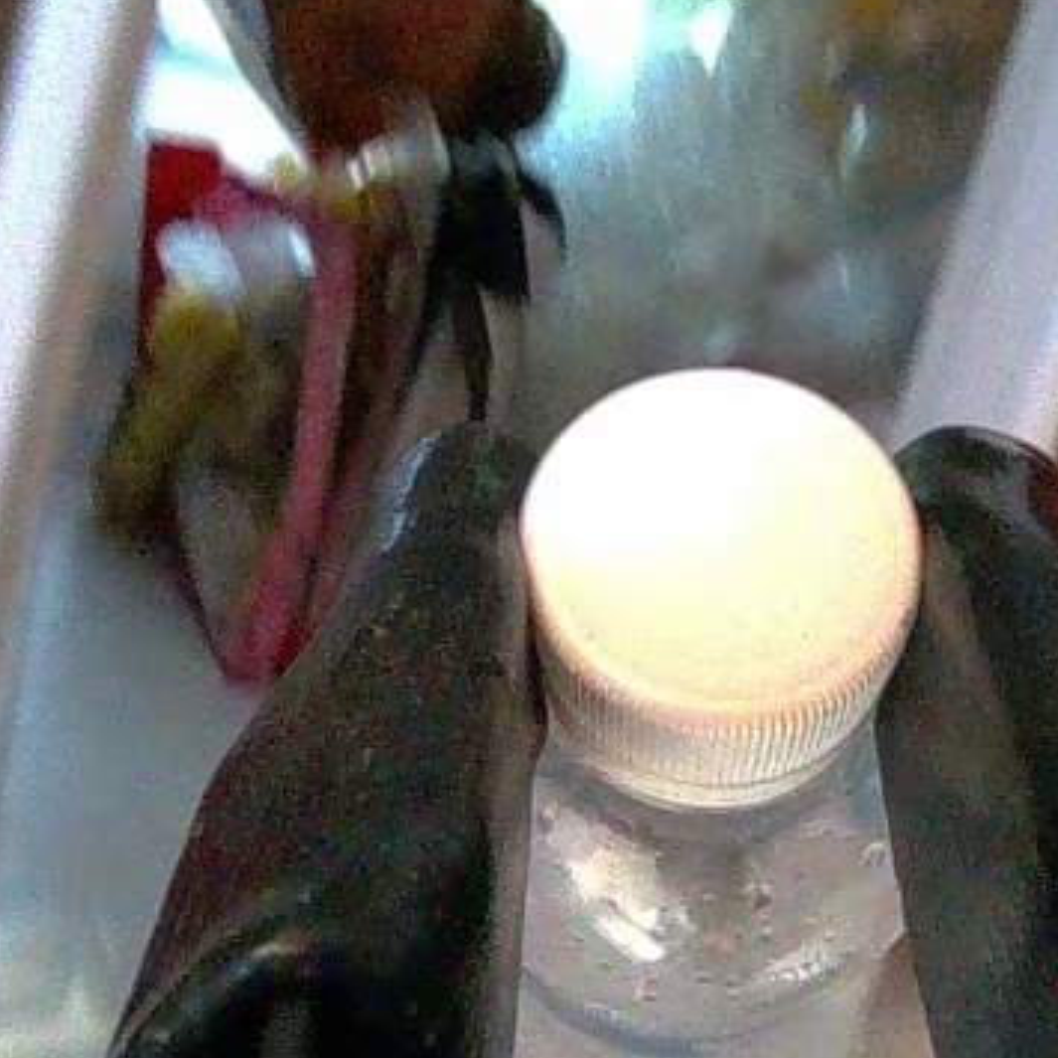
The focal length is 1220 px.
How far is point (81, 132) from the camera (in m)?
0.153
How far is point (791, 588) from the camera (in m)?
0.082
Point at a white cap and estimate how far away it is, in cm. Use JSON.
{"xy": [716, 526], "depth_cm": 8.5}
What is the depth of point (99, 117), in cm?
15.4
